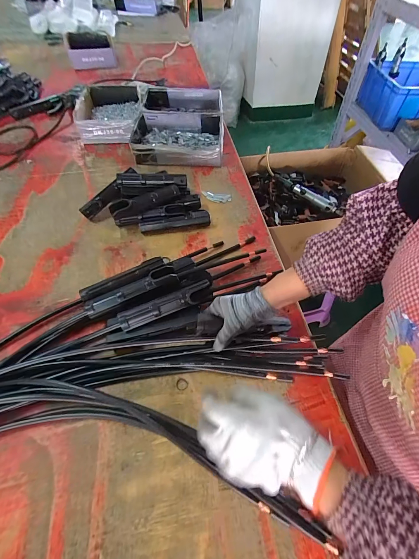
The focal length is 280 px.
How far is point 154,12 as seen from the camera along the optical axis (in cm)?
210.1

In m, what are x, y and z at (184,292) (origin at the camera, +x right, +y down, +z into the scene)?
(-0.035, 0.019, 0.478)

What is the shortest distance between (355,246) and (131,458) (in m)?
0.419

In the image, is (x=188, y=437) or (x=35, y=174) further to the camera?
(x=35, y=174)

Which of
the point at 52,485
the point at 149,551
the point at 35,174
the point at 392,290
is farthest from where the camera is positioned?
the point at 35,174

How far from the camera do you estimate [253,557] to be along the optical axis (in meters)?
0.336

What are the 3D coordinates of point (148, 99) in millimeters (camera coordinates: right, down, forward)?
(-195, -621, 947)

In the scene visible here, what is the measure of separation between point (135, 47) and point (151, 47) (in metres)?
0.094

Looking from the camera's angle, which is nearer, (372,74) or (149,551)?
(149,551)

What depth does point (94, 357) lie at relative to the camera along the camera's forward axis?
0.471 metres

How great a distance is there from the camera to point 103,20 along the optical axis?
175.6cm

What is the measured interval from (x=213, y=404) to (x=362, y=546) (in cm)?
17.8

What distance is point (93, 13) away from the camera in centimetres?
172.3

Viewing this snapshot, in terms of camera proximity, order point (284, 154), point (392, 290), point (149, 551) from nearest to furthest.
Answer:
point (392, 290), point (149, 551), point (284, 154)

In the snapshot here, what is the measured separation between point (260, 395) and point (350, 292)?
182mm

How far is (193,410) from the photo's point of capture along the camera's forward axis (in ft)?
1.408

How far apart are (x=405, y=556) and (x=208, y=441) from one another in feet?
0.636

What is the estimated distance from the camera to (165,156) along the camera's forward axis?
76.4 cm

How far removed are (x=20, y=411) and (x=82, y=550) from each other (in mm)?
191

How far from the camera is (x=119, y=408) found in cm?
42.2

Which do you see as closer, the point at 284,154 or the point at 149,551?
the point at 149,551

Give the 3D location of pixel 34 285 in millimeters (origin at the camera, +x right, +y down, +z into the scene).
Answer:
(-327, 9, 581)

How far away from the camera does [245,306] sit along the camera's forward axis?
15.97 inches
